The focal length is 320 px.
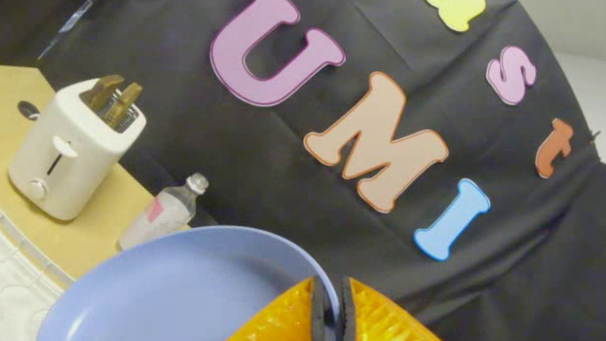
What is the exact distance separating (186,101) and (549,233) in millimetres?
1452

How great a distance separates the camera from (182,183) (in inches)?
31.30

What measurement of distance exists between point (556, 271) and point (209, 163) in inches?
51.14

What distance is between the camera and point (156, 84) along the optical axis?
733 mm

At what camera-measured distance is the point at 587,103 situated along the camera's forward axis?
140.2 cm

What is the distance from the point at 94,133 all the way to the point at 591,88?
2.576m

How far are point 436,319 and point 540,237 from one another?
579mm

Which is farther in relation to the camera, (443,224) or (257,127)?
(443,224)

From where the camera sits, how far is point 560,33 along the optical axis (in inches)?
68.88

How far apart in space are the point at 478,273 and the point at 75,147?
1228 millimetres

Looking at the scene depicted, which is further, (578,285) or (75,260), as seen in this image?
(578,285)

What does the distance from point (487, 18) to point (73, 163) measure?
123.7 cm

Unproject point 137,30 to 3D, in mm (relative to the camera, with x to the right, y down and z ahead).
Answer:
(-453, -413, 690)

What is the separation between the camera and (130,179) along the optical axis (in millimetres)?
648

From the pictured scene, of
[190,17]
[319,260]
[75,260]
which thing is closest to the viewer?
[75,260]

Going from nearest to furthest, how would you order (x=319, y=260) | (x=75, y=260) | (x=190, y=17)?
(x=75, y=260), (x=190, y=17), (x=319, y=260)

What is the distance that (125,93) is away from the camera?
1.383 ft

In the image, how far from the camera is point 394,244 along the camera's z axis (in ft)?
3.011

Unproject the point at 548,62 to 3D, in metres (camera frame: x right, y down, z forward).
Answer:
(0.981, -0.492, 0.937)

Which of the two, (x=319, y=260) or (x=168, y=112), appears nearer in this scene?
(x=168, y=112)

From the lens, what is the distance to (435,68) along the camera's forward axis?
0.858 metres

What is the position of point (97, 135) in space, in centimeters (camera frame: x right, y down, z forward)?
(-25.7, -4.4, 33.6)

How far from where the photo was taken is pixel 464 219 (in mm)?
948
